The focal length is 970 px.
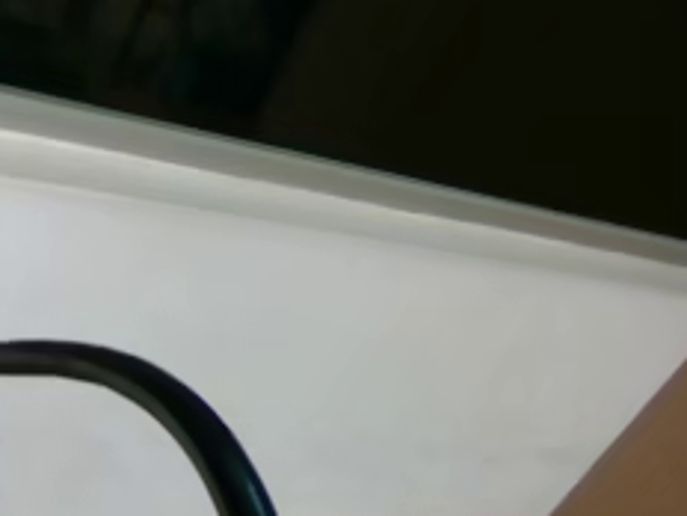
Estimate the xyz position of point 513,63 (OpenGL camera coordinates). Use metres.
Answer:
(0.131, 0.151, -0.759)

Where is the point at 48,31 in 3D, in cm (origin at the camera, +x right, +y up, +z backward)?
(-17.2, 13.2, -55.5)

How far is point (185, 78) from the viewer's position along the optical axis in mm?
625

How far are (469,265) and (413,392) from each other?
5.62 inches

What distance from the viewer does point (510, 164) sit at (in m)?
0.834

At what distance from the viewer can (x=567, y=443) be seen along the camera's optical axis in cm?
103.0

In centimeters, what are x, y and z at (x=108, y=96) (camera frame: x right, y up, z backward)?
(-14.9, 10.2, -60.1)

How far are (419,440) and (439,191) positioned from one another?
26.0cm

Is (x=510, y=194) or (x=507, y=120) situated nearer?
(x=507, y=120)

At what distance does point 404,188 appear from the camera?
28.06 inches

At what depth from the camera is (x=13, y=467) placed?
66.5cm

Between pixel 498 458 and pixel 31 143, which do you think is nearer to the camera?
pixel 31 143

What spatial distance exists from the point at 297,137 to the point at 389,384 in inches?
8.96

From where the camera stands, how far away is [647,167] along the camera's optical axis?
92.7 centimetres

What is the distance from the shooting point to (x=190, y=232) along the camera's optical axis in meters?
0.594

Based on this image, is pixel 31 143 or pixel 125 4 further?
pixel 125 4

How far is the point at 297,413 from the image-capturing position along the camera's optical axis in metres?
0.775

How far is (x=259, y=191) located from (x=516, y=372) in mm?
377

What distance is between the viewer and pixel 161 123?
1.950 feet

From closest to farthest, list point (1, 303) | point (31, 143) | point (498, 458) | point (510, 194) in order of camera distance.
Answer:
point (31, 143)
point (1, 303)
point (510, 194)
point (498, 458)

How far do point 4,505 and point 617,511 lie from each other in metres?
0.670

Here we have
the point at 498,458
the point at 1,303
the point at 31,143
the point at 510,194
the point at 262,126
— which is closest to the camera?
the point at 31,143

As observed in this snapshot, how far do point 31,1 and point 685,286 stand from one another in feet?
2.136
